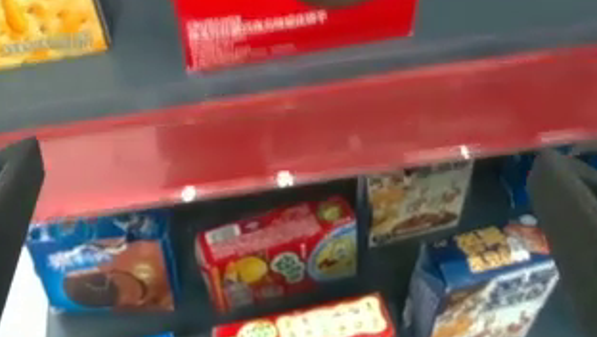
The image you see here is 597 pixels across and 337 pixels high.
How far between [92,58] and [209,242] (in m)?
0.316

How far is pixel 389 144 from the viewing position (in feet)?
0.864

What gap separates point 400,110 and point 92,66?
126 millimetres

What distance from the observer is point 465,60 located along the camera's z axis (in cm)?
26.1

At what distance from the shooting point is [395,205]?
0.602 metres

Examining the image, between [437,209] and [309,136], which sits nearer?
[309,136]

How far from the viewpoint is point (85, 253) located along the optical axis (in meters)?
0.539

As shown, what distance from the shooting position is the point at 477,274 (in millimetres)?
479

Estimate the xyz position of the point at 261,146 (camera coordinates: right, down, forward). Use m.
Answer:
(-0.015, -0.009, 0.252)

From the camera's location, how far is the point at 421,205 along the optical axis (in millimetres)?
612

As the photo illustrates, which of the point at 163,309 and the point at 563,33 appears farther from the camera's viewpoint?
the point at 163,309

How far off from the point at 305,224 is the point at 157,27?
0.323 metres

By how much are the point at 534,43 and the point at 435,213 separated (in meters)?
0.374

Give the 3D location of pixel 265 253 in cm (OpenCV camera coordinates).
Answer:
(-3.1, 7.6, 55.5)

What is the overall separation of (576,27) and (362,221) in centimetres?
36.7

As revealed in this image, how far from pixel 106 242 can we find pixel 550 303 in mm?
411

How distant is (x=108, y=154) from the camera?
0.240 m

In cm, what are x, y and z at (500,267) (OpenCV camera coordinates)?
(15.1, 7.5, 48.7)

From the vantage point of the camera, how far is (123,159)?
0.798 feet

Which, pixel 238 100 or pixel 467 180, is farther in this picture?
pixel 467 180

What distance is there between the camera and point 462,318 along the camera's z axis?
1.658 feet
